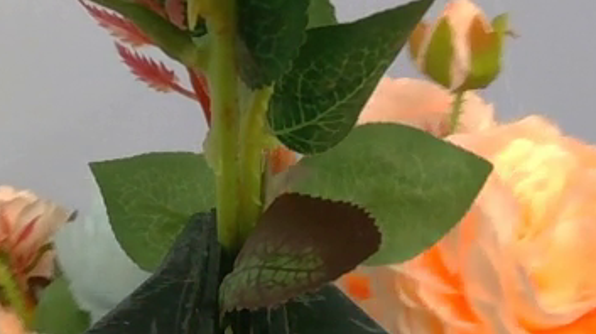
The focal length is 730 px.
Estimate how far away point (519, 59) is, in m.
0.624
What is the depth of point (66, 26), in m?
0.451
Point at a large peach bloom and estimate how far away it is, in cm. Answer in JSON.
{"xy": [525, 290], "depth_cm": 14.7}
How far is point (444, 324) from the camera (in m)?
0.146
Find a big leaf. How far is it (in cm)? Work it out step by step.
Pixel: (395, 172)
Endpoints: (347, 138), (448, 230)
Apparent span = sqrt((448 - 347)^2 + (230 - 138)^2) = 137 px
Actual span ≈ 2.3 cm
Depth = focal length * actual span / apparent span = 730 * 2.3 / 137 = 12.3 cm
